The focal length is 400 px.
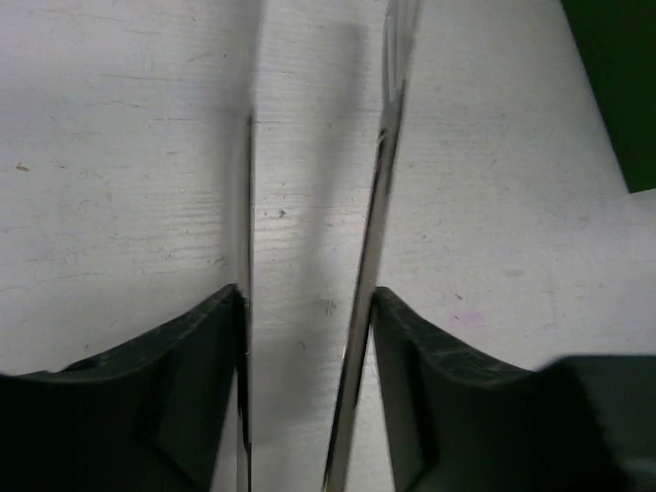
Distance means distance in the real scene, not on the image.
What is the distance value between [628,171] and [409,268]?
157 millimetres

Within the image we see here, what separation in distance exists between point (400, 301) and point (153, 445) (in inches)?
3.09

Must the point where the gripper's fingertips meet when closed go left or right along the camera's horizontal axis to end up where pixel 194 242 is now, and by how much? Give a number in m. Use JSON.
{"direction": "left", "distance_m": 0.044}

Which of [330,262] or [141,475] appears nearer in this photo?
[141,475]

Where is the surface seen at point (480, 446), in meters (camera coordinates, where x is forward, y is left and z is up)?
(0.056, -0.022, -0.028)

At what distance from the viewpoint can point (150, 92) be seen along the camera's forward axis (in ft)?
0.51

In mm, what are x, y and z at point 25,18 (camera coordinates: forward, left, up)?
(145, 107, 84)

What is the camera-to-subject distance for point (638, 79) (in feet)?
0.69

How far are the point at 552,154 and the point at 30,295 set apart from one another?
10.01 inches

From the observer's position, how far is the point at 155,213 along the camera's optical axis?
154mm

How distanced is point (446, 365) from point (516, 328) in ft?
0.49

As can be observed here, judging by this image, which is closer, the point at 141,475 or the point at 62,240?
the point at 141,475

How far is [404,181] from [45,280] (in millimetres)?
152

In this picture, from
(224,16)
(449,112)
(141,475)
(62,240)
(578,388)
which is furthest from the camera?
(449,112)

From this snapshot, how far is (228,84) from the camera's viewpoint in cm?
16.7

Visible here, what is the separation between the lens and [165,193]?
15.6cm

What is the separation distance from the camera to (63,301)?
0.467 feet

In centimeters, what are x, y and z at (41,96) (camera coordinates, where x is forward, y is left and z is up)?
(14.5, 10.1, 5.6)

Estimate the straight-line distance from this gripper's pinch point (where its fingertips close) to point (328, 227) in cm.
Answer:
3.8

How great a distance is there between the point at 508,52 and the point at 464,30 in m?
0.03

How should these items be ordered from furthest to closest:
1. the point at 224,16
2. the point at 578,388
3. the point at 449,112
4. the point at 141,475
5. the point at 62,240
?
the point at 449,112, the point at 224,16, the point at 62,240, the point at 141,475, the point at 578,388

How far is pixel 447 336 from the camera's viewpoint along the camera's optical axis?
0.10 metres

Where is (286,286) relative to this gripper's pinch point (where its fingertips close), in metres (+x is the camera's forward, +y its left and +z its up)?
(0.019, 0.009, 0.002)

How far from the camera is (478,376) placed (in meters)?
0.07

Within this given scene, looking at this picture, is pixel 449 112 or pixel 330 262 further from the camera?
pixel 449 112

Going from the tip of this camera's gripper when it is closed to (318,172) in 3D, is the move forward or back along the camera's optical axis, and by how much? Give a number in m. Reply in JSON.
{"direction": "forward", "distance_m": 0.027}

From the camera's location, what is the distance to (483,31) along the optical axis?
0.21m
